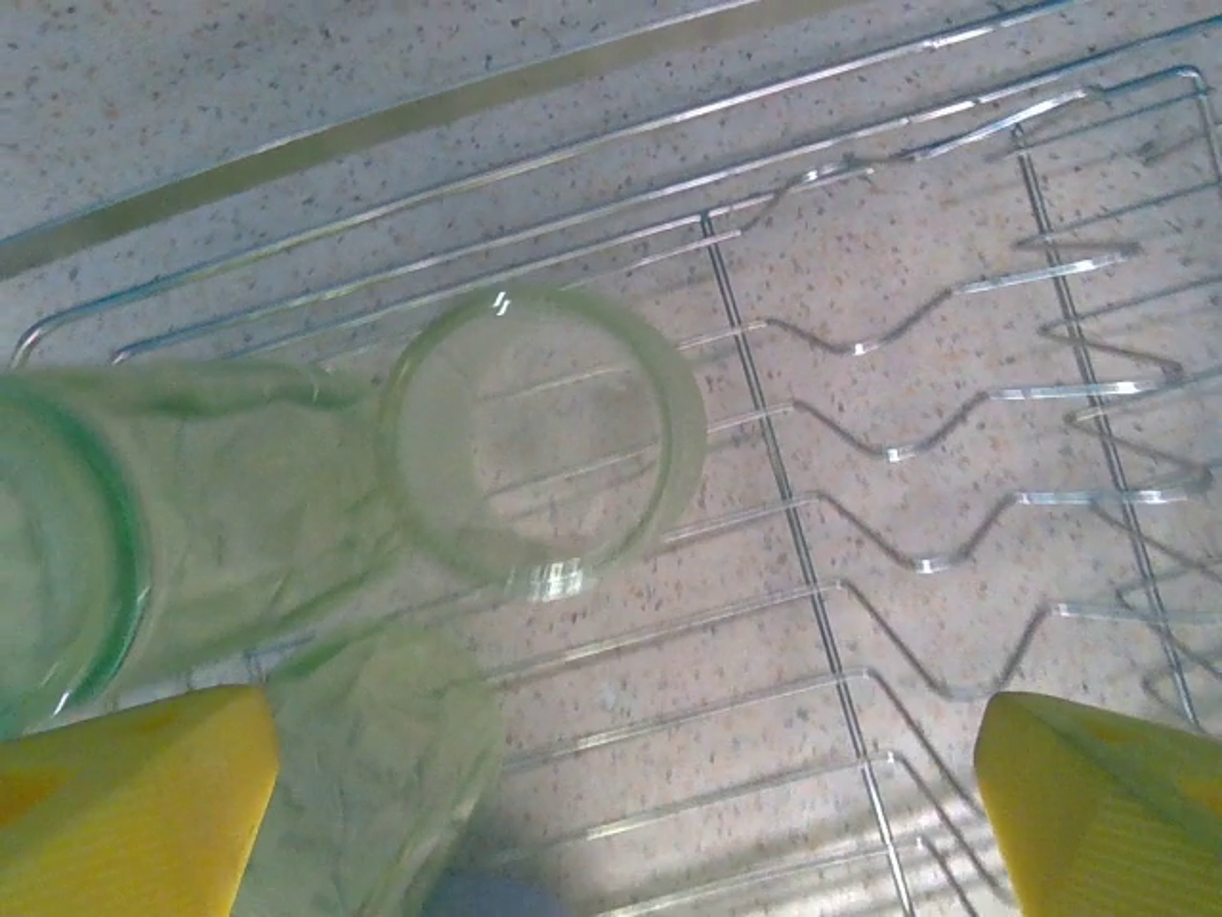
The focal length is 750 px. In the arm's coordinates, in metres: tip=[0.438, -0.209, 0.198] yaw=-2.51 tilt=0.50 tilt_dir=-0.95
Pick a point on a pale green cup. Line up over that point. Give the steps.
Pale green cup: pixel (545, 432)
Spot straight below the gripper: (620, 564)
Offset right in the picture ≈ -0.028 m
Offset up in the picture ≈ 0.049 m
Picture right, in the arm's axes = (cos(yaw), sin(yaw)) = (cos(-2.51), sin(-2.51)) = (-0.807, -0.590)
Picture up, in the arm's axes = (-sin(yaw), cos(yaw)) = (0.590, -0.807)
Move = offset right * picture right + offset up * picture up = -0.028 * (-0.807, -0.590) + 0.049 * (0.590, -0.807) = (0.052, -0.023) m
Goal = tip + move = (0.438, -0.209) + (0.052, -0.023) = (0.490, -0.232) m
Length of the move = sqrt(0.052^2 + (-0.023)^2) = 0.057 m
Lined up before moving (within 0.02 m)? 0.057 >= 0.02, so no
